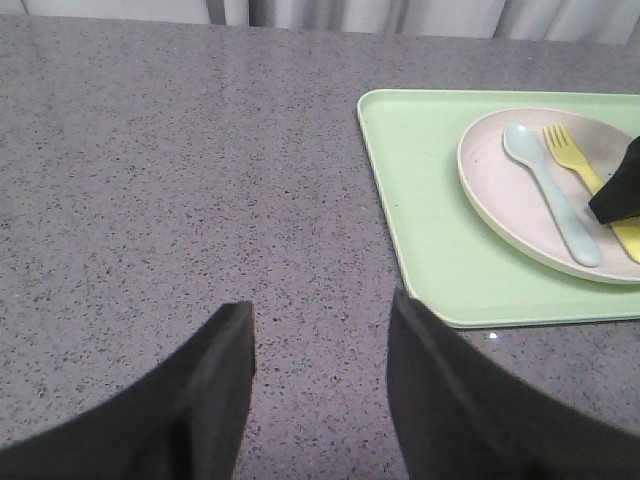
For the spot at pixel (532, 306) and the spot at pixel (576, 156), which is farther from the camera?
the spot at pixel (576, 156)

State how much farther from the camera the spot at pixel (394, 196) is than the spot at pixel (187, 450).
33.1 cm

What's the depth of the spot at pixel (363, 245) in this frame?
36.8 cm

How far is the spot at pixel (415, 152) from me, looking through this camera?
44.6 cm

If I drew a straight line from the spot at pixel (532, 306) to the spot at pixel (363, 245), how long would it be?
12.5 cm

Find the distance between the spot at pixel (344, 100) and the camera.
49.3 cm

